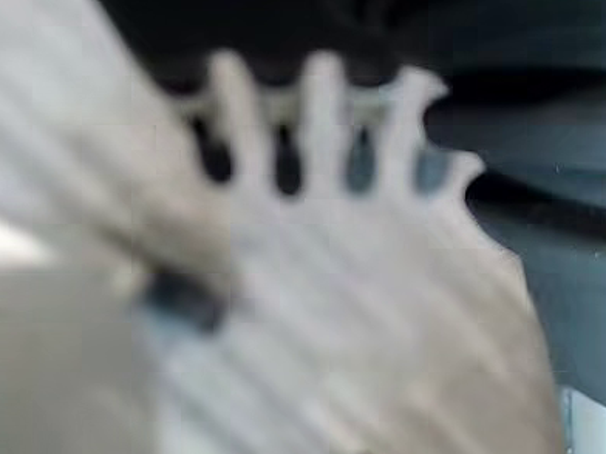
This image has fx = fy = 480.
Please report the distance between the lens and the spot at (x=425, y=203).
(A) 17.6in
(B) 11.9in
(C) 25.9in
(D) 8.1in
C
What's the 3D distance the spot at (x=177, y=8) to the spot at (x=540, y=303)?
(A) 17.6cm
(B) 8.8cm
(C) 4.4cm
B
